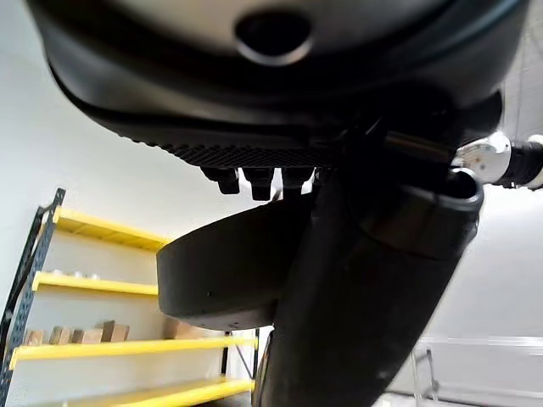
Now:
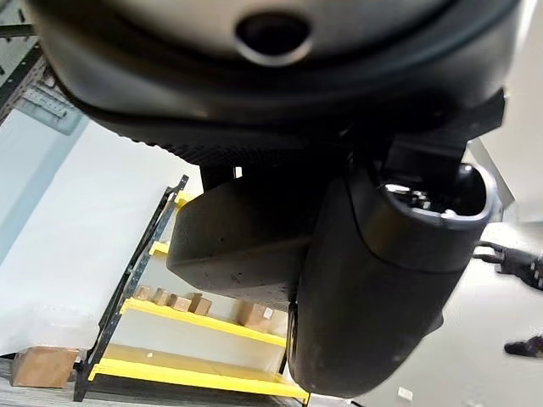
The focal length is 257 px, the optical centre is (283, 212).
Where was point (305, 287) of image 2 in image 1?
on the gripper
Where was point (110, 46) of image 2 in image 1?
on the gripper
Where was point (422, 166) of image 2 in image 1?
on the gripper
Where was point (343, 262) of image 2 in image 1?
on the gripper
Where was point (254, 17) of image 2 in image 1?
on the gripper
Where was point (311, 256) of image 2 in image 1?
on the gripper
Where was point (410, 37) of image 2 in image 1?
on the gripper
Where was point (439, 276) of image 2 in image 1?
on the gripper
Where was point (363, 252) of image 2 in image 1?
on the gripper
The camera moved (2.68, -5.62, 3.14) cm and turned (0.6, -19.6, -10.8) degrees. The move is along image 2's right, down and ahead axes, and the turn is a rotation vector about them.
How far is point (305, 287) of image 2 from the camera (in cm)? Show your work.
Same point in image 1: it moves with the camera, so can't triangulate
Depth ≈ 9.3 cm
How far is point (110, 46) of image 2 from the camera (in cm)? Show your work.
Same point in image 1: it moves with the camera, so can't triangulate
Depth ≈ 5.2 cm
